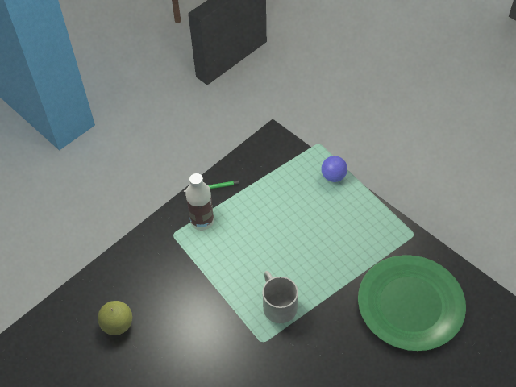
As the crow flies, the bottle seen at (199, 203) to the mug seen at (279, 298) is 0.29 metres.
Measured from the camera, the bottle seen at (199, 203) is 1.83 metres away.
The mug seen at (279, 298) sits 1.81 metres from the camera.
The plate seen at (412, 302) has a depth from the camera of 1.79 metres.
The ball seen at (334, 168) sits 1.95 metres from the camera.
Along the camera's viewing axis, the spot at pixel (426, 324) is 1.76 metres out.
The depth of the spot at pixel (438, 225) is 2.88 metres.
